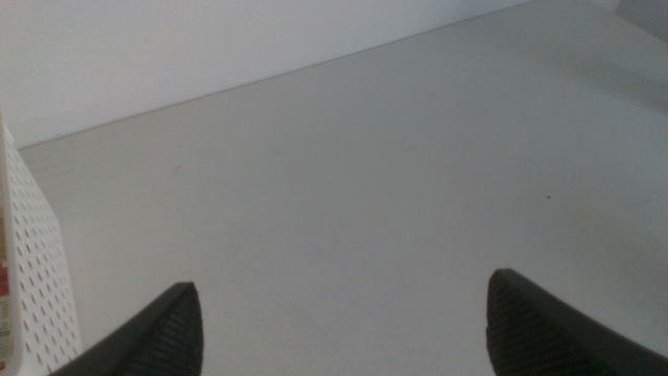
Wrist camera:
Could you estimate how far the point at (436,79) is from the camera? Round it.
64 centimetres
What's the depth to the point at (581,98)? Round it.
60 centimetres
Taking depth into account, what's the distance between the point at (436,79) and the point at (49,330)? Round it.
51 centimetres
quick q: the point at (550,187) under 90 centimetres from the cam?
Yes
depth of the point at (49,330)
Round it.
33 centimetres
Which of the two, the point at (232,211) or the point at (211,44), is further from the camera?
The point at (211,44)
